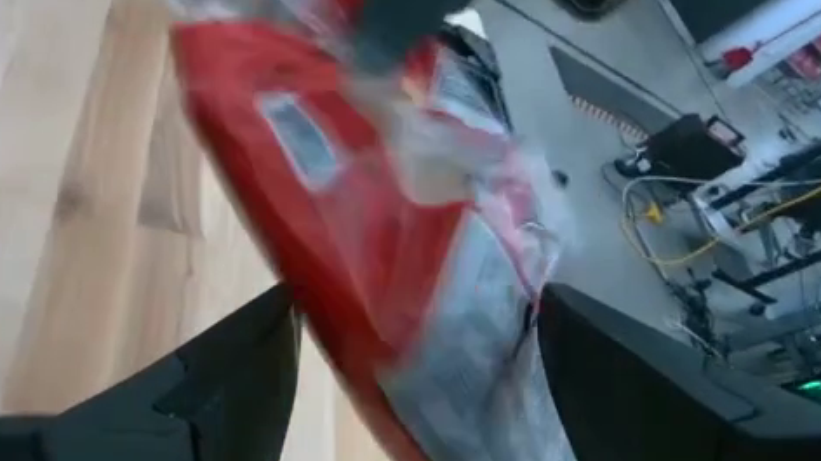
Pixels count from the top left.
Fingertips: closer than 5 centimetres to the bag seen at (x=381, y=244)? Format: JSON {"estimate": true}
